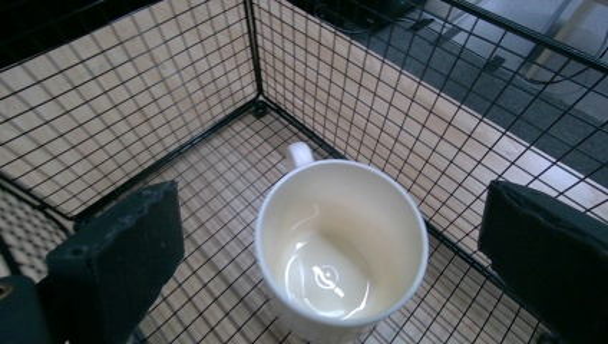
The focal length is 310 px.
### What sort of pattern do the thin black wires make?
They cross each other to form a grid of small openings.

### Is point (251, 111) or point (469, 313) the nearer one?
point (469, 313)

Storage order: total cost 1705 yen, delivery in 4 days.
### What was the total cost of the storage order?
The total cost was 1705 yen.

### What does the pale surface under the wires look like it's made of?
It looks like light-coloured wood or a wood-effect material.

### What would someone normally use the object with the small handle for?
Drinking hot beverages

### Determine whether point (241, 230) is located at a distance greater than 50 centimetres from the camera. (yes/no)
no

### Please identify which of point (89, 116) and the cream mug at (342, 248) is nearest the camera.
the cream mug at (342, 248)

